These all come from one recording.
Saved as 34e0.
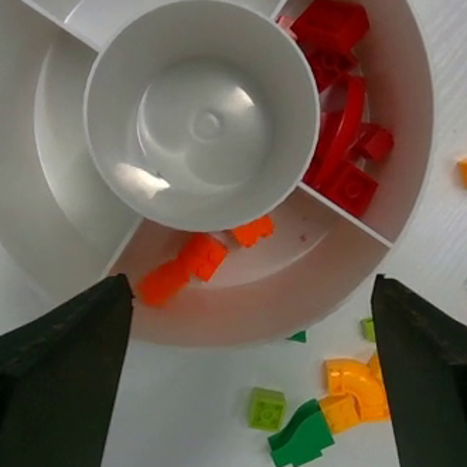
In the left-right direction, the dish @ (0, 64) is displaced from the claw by eight centimetres to the left.
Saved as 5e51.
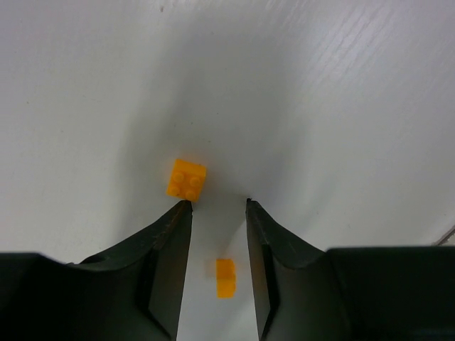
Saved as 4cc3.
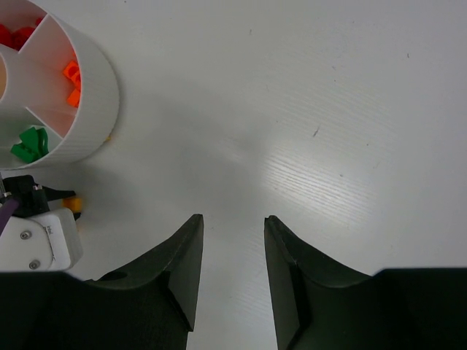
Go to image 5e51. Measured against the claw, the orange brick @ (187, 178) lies left.
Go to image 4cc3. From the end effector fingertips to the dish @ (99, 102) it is twenty centimetres.
